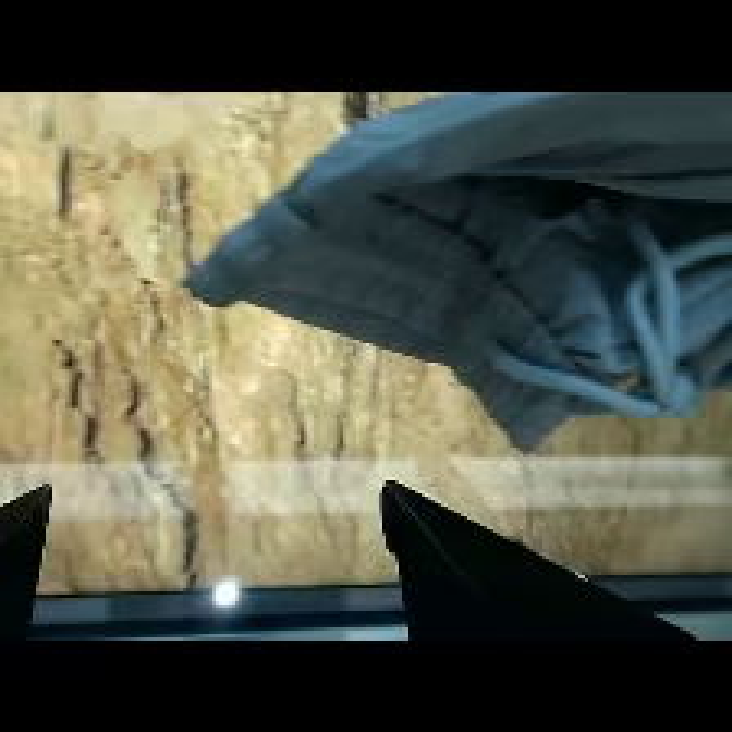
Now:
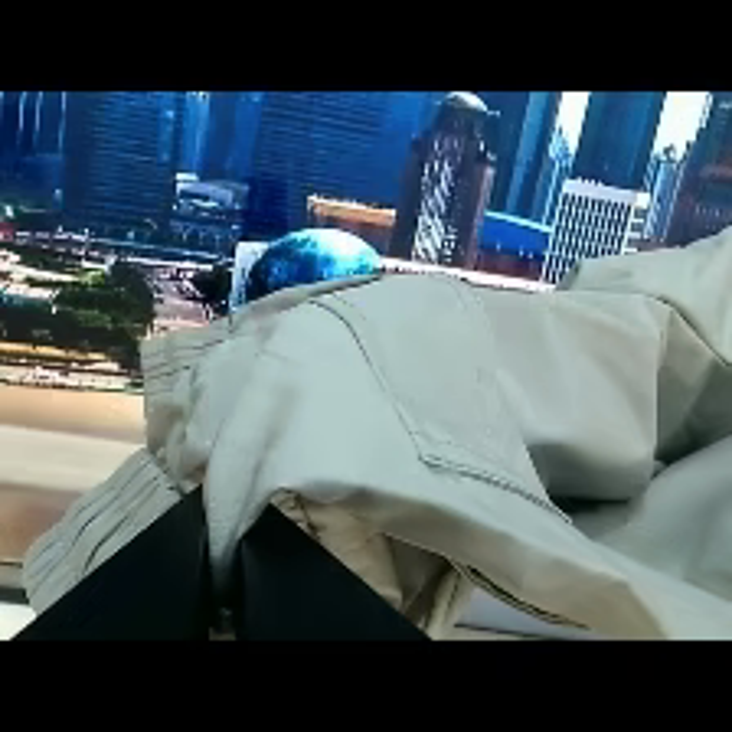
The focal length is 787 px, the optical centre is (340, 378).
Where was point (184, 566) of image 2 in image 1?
on the gripper
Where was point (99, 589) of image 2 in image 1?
on the gripper
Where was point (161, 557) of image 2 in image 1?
on the gripper
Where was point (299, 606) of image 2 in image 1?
on the gripper
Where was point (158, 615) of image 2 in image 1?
on the gripper
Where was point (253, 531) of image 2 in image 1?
on the gripper
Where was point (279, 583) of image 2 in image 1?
on the gripper
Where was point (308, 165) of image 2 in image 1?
out of view
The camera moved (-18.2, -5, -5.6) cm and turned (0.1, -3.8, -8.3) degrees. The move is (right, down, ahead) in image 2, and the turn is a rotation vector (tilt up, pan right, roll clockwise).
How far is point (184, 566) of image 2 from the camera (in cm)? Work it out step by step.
In image 1: it moves with the camera, so can't triangulate
Depth: about 12.0 cm
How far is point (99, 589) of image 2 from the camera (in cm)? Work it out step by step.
In image 1: it moves with the camera, so can't triangulate
Depth: about 11.0 cm
